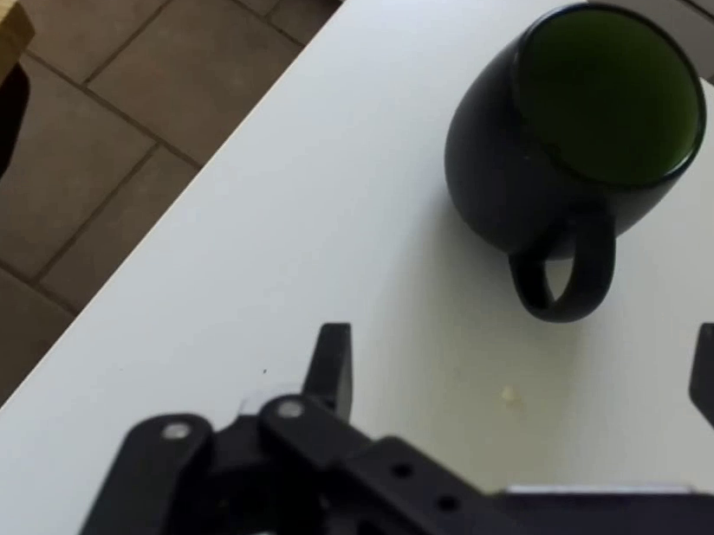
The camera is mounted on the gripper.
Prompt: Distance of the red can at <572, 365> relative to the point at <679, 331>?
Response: No red can visible.

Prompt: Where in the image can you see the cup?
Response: <498, 167>

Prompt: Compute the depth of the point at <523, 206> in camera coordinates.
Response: Around 0.279 m.

